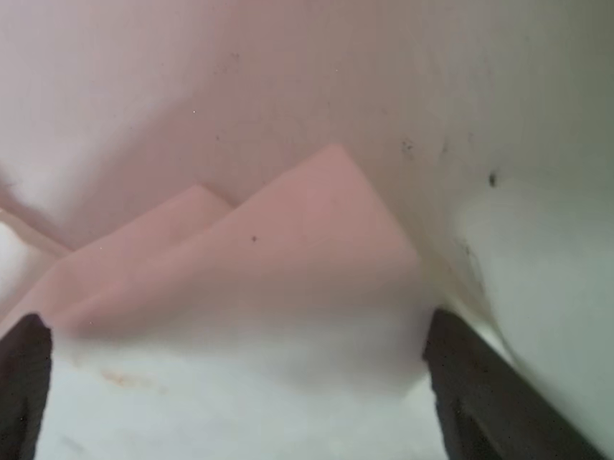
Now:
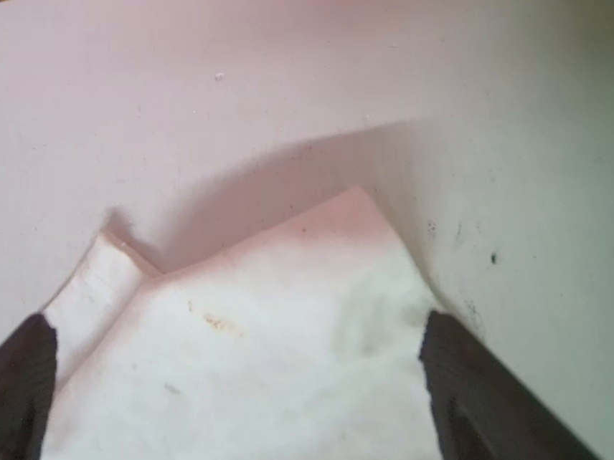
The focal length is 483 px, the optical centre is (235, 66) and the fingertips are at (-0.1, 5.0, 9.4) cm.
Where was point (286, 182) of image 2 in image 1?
[212, 109]
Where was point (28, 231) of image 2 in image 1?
out of view
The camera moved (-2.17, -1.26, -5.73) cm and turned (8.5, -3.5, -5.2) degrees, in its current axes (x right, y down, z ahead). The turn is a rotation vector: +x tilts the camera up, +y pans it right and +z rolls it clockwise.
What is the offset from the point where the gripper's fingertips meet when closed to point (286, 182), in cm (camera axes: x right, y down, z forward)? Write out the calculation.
Match in image 1: (212, 109)
Lens distortion: small
With the camera's turn undone = (212, 109) rotated by (-8.5, 3.5, 5.2) degrees = (234, 182)
Shift in x = 234 - 286 = -52 px
Pixels from centre = 234 - 235 = -1 px
Depth = (focal length * move right - pixels from centre * move ahead) / shift = (483 * (-2.17) - (-1) * (-5.73)) / (-52) = (-1048.11 - 5.73) / (-52) = -1053.84 / (-52) = 20.3 cm
Right of the camera: about 2.2 cm
Down from the camera: about 4.6 cm
From the fingertips = (right, down, depth) - fingertips = (2.2, 4.6, 20.3) - (-0.1, 5.0, 9.4) = (2.3, -0.4, 10.9) cm
Between the fingers? no
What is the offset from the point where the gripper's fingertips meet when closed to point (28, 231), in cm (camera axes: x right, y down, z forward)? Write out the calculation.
Match in image 1: out of view, so can't triangulate
Depth by eye: about 22.5 cm
Right of the camera: about -9.6 cm
Down from the camera: about 7.2 cm
From the fingertips = (right, down, depth) - fingertips = (-9.6, 7.2, 22.5) - (-0.1, 5.0, 9.4) = (-9.5, 2.2, 13.1) cm
Between the fingers? no
